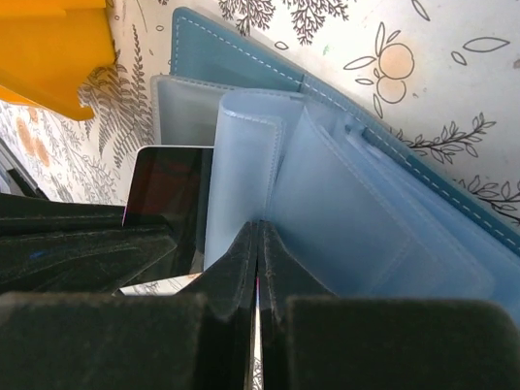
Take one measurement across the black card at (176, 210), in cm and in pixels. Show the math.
Real span: about 3.2 cm
Edges: (126, 206), (206, 213)
Apparent span = sqrt((206 - 126)^2 + (213 - 206)^2) = 80 px
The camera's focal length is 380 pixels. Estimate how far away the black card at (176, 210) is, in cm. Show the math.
Depth = focal length * real span / apparent span = 380 * 3.2 / 80 = 15.2 cm
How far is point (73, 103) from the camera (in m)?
0.188
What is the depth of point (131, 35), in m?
0.188
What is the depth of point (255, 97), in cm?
12.3
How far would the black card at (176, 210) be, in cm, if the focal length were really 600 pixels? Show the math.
Depth = focal length * real span / apparent span = 600 * 3.2 / 80 = 24.0 cm
